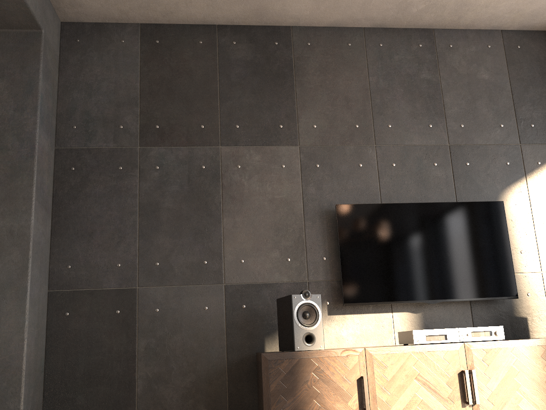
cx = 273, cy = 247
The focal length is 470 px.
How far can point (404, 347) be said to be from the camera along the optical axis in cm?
275

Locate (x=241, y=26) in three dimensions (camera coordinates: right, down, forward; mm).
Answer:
(-244, -1731, 3680)

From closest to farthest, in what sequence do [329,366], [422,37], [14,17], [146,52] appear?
[329,366], [14,17], [146,52], [422,37]

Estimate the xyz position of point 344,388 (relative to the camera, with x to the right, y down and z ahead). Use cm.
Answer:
(40, 79, 267)

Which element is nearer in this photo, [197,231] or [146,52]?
[197,231]

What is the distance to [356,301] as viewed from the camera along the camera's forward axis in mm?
3227

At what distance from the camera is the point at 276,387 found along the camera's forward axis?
2.63 metres

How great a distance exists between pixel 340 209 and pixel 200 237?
39.8 inches

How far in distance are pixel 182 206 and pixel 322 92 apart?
1.39 metres

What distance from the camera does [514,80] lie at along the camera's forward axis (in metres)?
3.81

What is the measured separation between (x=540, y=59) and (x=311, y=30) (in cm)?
191

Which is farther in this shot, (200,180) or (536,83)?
(536,83)

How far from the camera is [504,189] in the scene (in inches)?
142

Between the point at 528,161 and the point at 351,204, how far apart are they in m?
1.50

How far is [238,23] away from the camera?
3670 mm

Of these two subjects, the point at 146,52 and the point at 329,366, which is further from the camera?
the point at 146,52

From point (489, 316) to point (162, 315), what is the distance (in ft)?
7.57

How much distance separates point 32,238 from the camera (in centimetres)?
291

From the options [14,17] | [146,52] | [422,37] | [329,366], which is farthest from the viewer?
[422,37]

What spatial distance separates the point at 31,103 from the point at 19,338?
4.96 feet

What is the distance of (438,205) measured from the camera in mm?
3429

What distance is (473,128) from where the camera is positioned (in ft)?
12.1

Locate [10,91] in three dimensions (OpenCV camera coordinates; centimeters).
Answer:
(-172, -103, 309)
